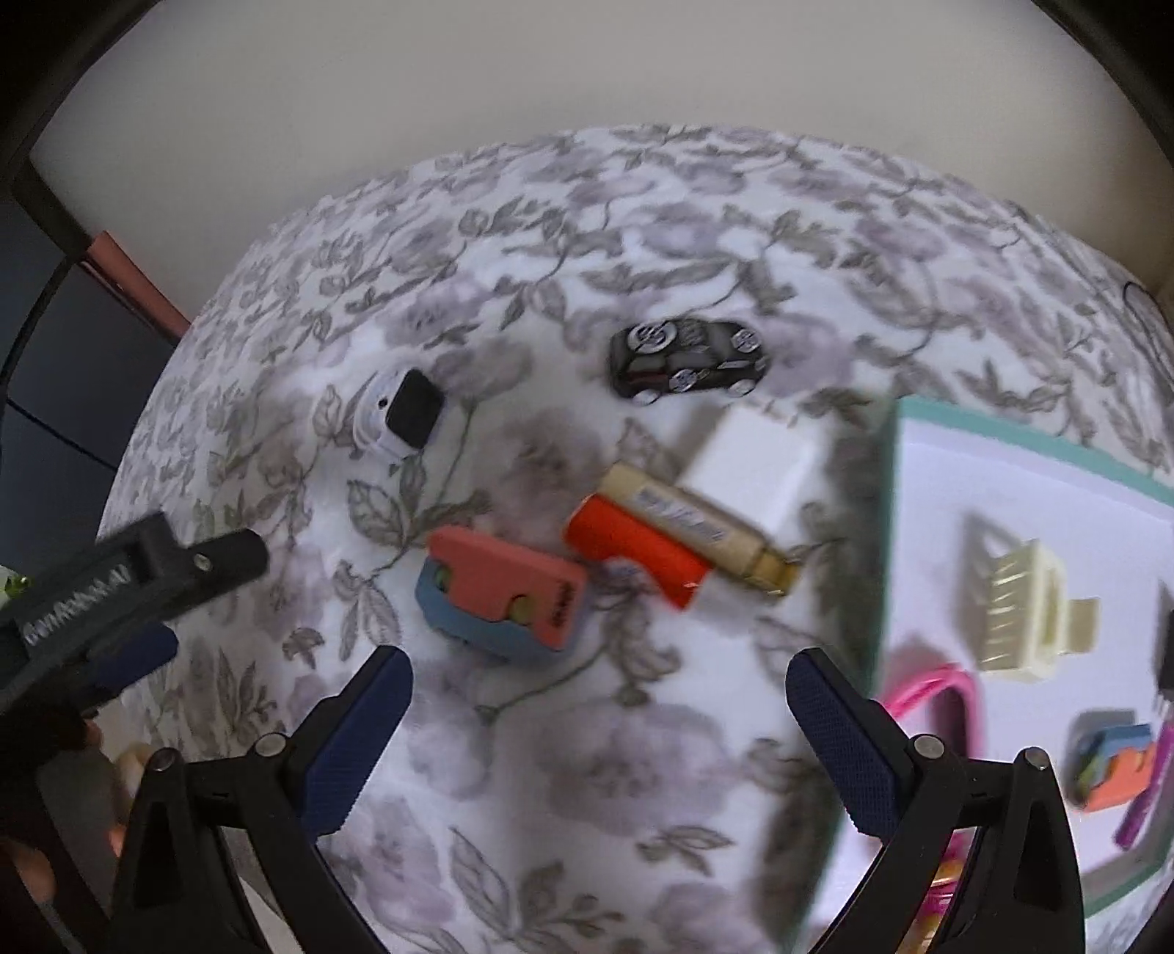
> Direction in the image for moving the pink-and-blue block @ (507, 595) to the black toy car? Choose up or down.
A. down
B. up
B
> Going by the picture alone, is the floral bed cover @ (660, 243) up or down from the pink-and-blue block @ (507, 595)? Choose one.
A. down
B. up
B
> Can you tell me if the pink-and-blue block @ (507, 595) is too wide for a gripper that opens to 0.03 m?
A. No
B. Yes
B
